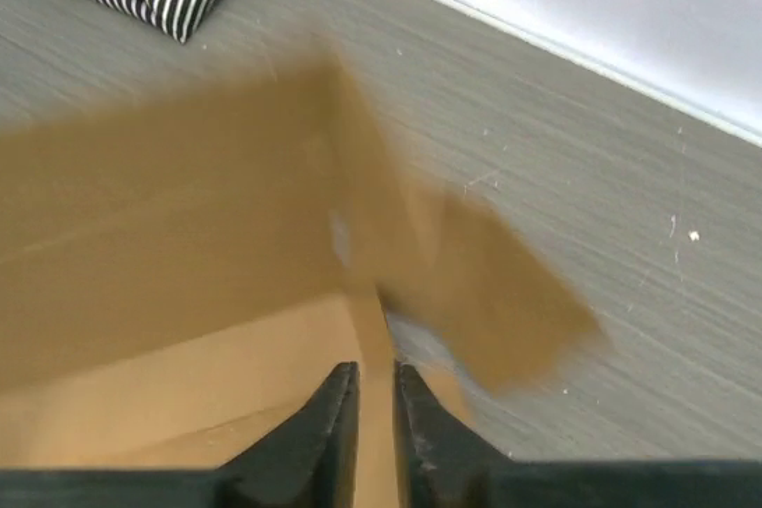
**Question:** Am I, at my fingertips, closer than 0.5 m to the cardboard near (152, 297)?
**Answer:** yes

